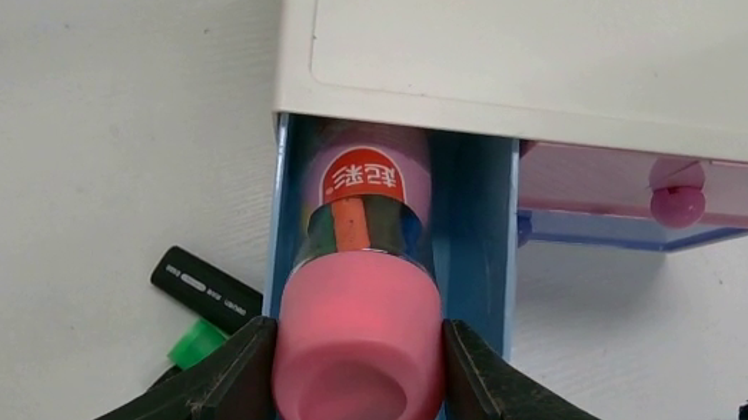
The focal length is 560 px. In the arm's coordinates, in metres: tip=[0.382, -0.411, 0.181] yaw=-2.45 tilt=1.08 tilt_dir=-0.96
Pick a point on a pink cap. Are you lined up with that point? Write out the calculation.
Pink cap: at (359, 362)
Where the gripper would land if lowered vertically: (363, 330)
Gap right in the image ≈ -0.003 m
Gap up in the image ≈ -0.009 m
Image right, in the arm's axes = (cos(yaw), sin(yaw)) = (cos(-2.45), sin(-2.45)) = (-0.770, -0.638)
Image up, in the arm's axes = (-sin(yaw), cos(yaw)) = (0.638, -0.770)
Move = gap right · image right + gap up · image up = -0.003 · (-0.770, -0.638) + (-0.009) · (0.638, -0.770) = (-0.003, 0.009) m
Target = tip + move = (0.382, -0.411) + (-0.003, 0.009) = (0.379, -0.402) m
Length of the move = √((-0.003)² + 0.009²) = 0.009 m
Lined up (within 0.02 m)? 0.009 < 0.02, so yes
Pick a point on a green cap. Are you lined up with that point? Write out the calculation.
Green cap: at (198, 342)
Where the gripper would land if lowered vertically: (363, 330)
Gap right in the image ≈ -0.069 m
Gap up in the image ≈ 0.005 m (measured in the arm's xy plane; from this camera angle, the point appears below the landing spot)
Image right, in the arm's axes = (cos(yaw), sin(yaw)) = (cos(-2.45), sin(-2.45)) = (-0.770, -0.638)
Image up, in the arm's axes = (-sin(yaw), cos(yaw)) = (0.638, -0.770)
Move = gap right · image right + gap up · image up = -0.069 · (-0.770, -0.638) + 0.005 · (0.638, -0.770) = (0.056, 0.040) m
Target = tip + move = (0.382, -0.411) + (0.056, 0.040) = (0.438, -0.371) m
Length of the move = √(0.056² + 0.040²) = 0.069 m
Lined up (within 0.02 m)? 0.069 ≥ 0.02, so no
